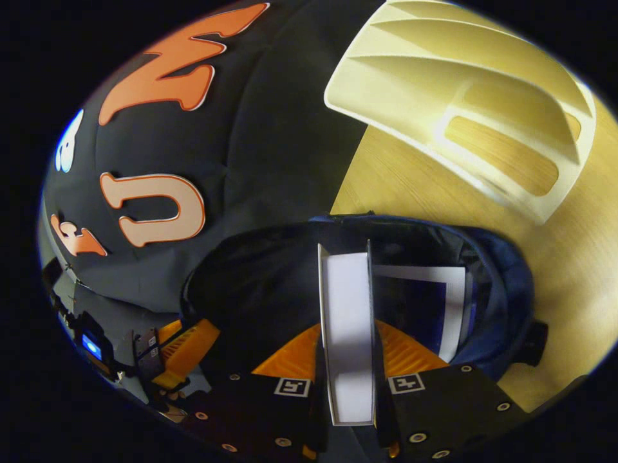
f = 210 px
Operator: Can you tell me whether pixel (441,113) or pixel (421,155) is closer to the camera?
Robot: Pixel (441,113)
Operator: How far is pixel (263,182) from where the picture was taken?
Robot: 48.4 cm
Operator: What's the camera depth reading for pixel (389,200)?
Robot: 37.9 cm
Operator: For my depth test, please say which of pixel (439,259) and pixel (331,172) is the farther object.
Robot: Pixel (331,172)
Operator: what's the real distance pixel (281,136) to pixel (263,182)
Robot: 13.7 cm
Operator: Say how far pixel (441,113) is from pixel (389,200).
Robot: 21.6 cm
Operator: distance from pixel (421,155) to pixel (439,259)?
Robot: 20.8 cm
Operator: What depth does the camera see pixel (281,136) at?
Robot: 40.4 cm
